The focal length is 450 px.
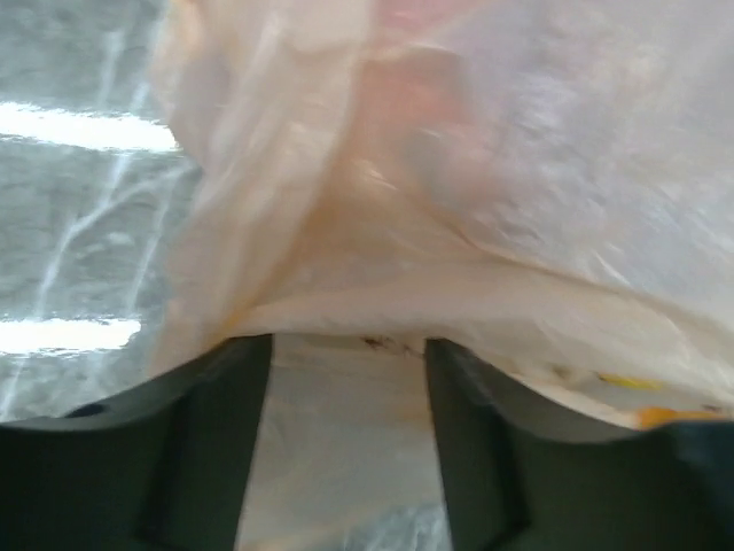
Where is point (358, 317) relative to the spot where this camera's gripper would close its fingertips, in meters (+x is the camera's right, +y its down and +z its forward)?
(0.003, -0.003, 0.016)

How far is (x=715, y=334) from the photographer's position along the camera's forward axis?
199mm

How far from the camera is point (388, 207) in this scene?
17.8 centimetres

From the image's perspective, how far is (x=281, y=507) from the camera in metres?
0.205

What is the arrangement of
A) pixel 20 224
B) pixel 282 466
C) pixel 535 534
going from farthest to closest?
pixel 282 466
pixel 20 224
pixel 535 534

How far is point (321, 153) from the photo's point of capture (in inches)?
6.64

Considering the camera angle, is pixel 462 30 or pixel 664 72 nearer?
pixel 462 30

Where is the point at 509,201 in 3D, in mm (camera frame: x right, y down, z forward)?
(60, -32, 186)

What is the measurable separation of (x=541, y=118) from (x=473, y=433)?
0.503 ft

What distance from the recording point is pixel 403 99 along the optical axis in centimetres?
17.9

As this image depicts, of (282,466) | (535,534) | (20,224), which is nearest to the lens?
(535,534)

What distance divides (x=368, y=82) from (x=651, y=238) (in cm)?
14.4

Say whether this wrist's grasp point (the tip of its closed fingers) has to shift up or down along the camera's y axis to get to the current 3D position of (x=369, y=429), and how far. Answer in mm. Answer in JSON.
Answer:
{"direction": "down", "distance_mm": 51}

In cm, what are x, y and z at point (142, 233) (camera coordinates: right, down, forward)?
(-9.0, -1.8, 18.0)

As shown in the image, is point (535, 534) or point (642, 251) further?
point (642, 251)

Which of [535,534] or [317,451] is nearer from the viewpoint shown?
[535,534]

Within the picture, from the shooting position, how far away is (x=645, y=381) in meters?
0.193

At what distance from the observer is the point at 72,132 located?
0.167 m

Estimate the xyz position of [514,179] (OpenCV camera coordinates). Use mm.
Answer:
(62, -41, 186)

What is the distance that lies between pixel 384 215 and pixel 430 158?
30mm

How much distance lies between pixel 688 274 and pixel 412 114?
0.146 meters

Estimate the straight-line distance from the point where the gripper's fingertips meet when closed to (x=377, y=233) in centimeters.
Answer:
4.7

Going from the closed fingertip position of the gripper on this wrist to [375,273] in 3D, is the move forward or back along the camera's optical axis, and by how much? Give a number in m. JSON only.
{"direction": "forward", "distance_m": 0.028}

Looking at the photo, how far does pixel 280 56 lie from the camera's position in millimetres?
167

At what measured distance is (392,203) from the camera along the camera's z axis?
0.179 metres

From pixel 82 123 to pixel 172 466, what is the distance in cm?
14.8

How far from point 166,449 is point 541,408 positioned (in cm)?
6.5
